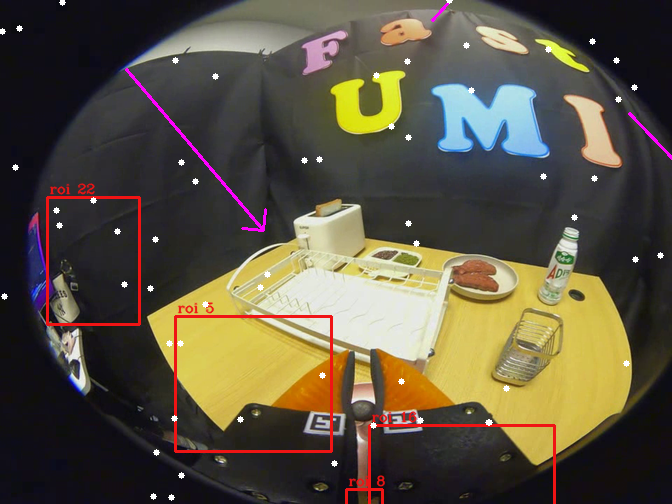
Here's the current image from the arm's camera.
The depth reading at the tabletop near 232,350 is 14.5 in.
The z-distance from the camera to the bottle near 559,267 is 11.9 in.
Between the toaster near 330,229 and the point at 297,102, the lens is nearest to the toaster near 330,229.
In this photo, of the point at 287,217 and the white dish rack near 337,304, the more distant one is the point at 287,217.
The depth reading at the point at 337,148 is 31.3 in.
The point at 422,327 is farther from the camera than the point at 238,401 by 4.1 in.
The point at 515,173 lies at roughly 18.6 in from the camera.
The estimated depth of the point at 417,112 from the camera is 22.6 in.
